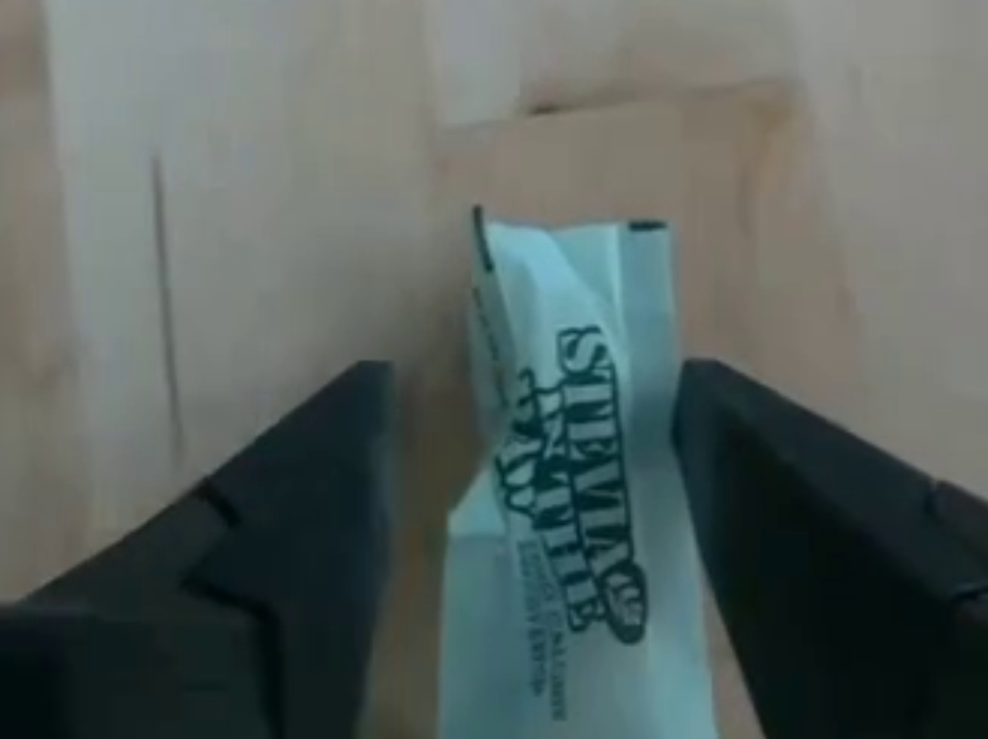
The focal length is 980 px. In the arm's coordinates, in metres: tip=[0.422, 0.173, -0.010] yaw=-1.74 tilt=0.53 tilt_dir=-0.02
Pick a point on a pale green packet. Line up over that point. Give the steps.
Pale green packet: pixel (575, 677)
Going straight down, the gripper lands at: (559, 413)
Offset right in the image ≈ 0.001 m
Offset up in the image ≈ -0.024 m
Image right, in the arm's axes = (cos(yaw), sin(yaw)) = (cos(-1.74), sin(-1.74)) = (-0.168, -0.986)
Image up, in the arm's axes = (-sin(yaw), cos(yaw)) = (0.986, -0.168)
Move = offset right * image right + offset up * image up = 0.001 * (-0.168, -0.986) + (-0.024) * (0.986, -0.168) = (-0.024, 0.003) m
New position = tip + move = (0.422, 0.173) + (-0.024, 0.003) = (0.398, 0.176) m
Distance to move = sqrt((-0.024)^2 + 0.003^2) = 0.024 m
Lined up to begin with (within 0.02 m)? 0.024 >= 0.02, so no
